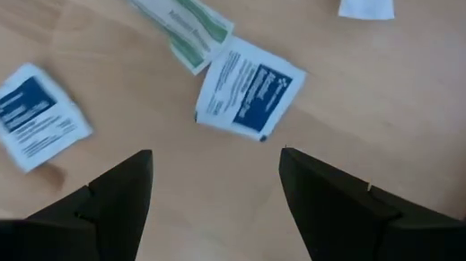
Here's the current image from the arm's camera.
If this image had been mistakenly mirrored left-to-right, on which side of the blue label seen at (248, 96) would the long green-striped strip seen at (169, 10) appear, right or left?
right
If a cover slid in from the right edge of the image, would the long green-striped strip seen at (169, 10) be hidden after or before the blue label seen at (248, 96)?
after
If you crop this photo from the top edge downward, is the blue label seen at (248, 96) the last of the two to be cut away, compared with the long green-striped strip seen at (169, 10)?
yes
